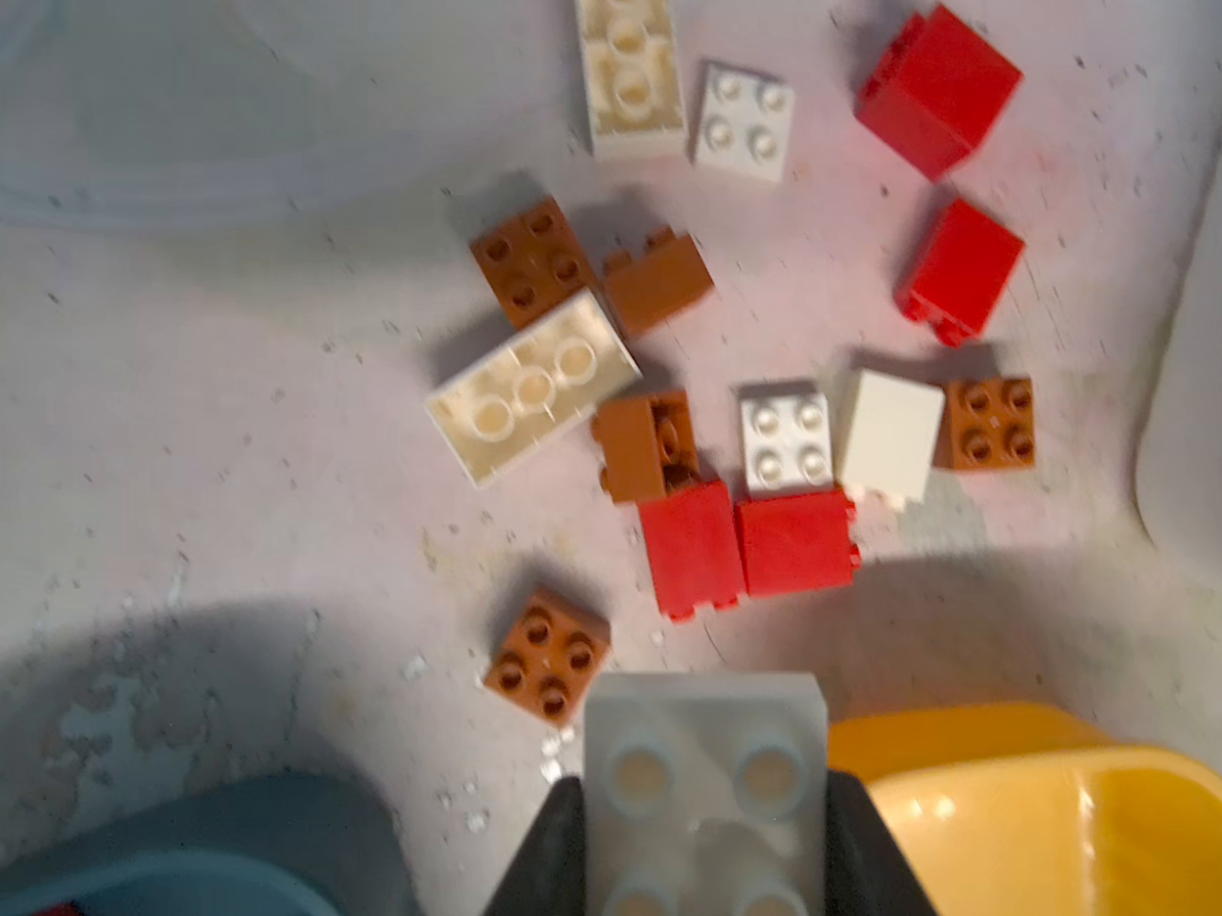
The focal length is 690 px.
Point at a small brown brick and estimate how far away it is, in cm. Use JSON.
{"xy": [553, 650], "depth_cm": 23.1}
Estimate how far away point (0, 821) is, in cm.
22.7
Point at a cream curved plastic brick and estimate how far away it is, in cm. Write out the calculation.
Pixel: (546, 378)
Edge pixels: (448, 442), (618, 333)
Size in the image = √((618 - 448)² + (442 - 333)²) = 202 px
Real size ≈ 6.5 cm
Distance from the camera = focal length × real size / size in the image = 690 × 6.5 / 202 = 22.2 cm
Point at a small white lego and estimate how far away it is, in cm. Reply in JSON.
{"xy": [751, 105], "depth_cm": 24.9}
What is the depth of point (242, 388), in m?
0.236
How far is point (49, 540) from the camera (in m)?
0.228
